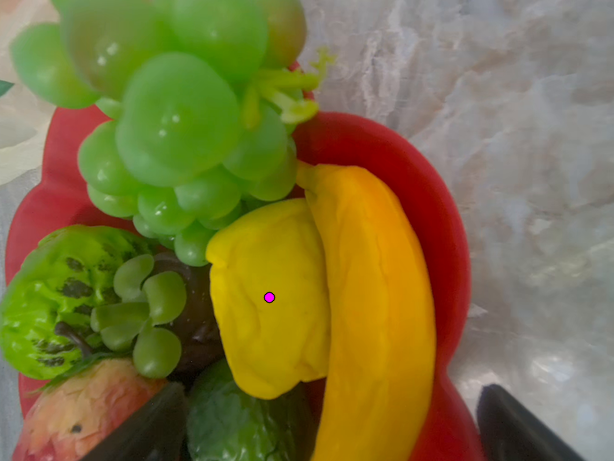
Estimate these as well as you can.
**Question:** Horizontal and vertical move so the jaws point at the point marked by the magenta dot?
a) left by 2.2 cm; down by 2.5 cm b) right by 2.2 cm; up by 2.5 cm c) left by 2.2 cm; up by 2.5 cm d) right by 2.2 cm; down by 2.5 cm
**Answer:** c)

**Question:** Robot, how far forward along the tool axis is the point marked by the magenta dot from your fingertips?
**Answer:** 1.6 cm.

